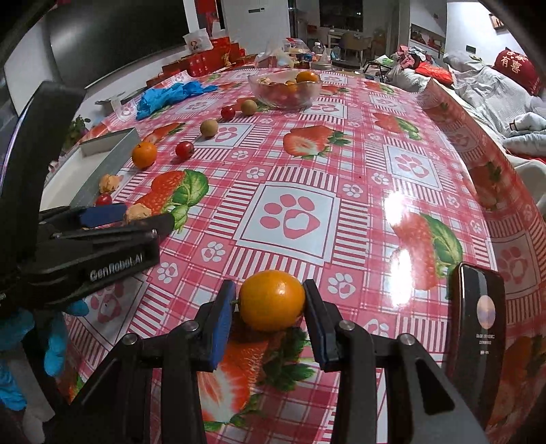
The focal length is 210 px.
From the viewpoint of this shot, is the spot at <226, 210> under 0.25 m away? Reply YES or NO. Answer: YES.
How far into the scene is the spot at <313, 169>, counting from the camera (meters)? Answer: 0.200 m.
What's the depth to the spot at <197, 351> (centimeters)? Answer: 6.6 cm.
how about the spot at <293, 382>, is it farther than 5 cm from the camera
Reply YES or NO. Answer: YES.
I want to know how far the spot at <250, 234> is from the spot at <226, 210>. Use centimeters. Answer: 3.5 cm.
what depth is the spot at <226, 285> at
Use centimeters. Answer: 11.1 cm.
